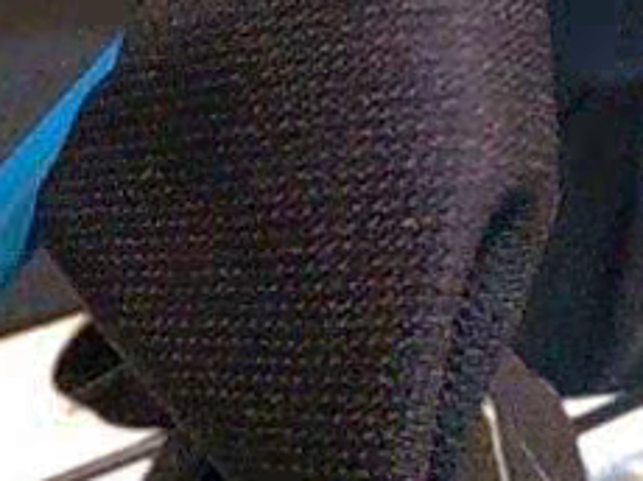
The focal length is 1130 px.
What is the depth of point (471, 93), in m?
0.064
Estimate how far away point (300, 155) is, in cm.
6.4
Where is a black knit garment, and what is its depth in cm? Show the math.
Location: (297, 205)
Edges: (91, 102), (544, 237)
Size in pixels = sqrt((544 - 91)^2 + (237 - 102)^2) = 473 px
Real size ≈ 2.9 cm
Depth = focal length * real size / size in pixels = 1130 * 2.9 / 473 = 6.9 cm
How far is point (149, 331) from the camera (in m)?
0.068
